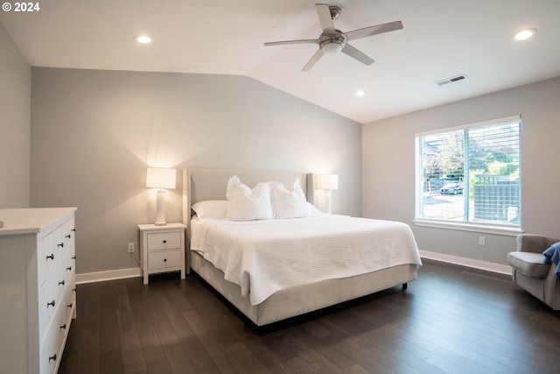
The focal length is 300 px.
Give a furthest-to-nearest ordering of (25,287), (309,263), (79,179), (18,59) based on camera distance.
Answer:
(79,179)
(18,59)
(309,263)
(25,287)

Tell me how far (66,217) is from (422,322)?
2813mm

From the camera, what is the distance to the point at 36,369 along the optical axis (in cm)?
128

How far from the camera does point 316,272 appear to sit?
2.42 m

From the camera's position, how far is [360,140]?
19.1 ft

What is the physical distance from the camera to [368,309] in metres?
2.71

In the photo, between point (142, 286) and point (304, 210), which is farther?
point (304, 210)

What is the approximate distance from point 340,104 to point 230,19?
2.71 metres

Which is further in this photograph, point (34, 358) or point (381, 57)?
point (381, 57)

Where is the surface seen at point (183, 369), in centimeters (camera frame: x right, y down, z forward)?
(-59, 112, 182)

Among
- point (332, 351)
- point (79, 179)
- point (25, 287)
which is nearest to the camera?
point (25, 287)

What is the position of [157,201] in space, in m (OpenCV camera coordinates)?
(-1.51, 0.17, 3.66)

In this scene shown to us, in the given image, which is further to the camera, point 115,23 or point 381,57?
point 381,57

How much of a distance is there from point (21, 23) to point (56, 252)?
6.94 feet

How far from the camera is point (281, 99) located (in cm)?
483

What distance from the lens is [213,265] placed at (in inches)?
119

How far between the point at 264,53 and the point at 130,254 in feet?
9.96

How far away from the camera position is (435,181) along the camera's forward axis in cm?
472

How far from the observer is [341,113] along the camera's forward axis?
544 centimetres

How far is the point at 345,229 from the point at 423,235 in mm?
2645

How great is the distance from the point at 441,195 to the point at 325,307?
3.08 meters

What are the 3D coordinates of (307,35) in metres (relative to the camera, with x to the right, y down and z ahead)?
(0.31, -1.70, 3.31)

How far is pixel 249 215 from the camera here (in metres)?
3.55
